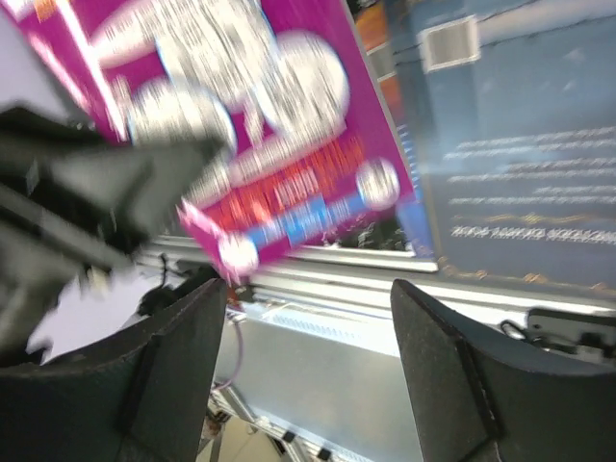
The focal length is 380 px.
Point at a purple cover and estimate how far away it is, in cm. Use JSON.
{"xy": [268, 76], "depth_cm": 17.1}
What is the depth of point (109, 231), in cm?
19.6
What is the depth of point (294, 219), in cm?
20.3
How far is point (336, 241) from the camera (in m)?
0.47
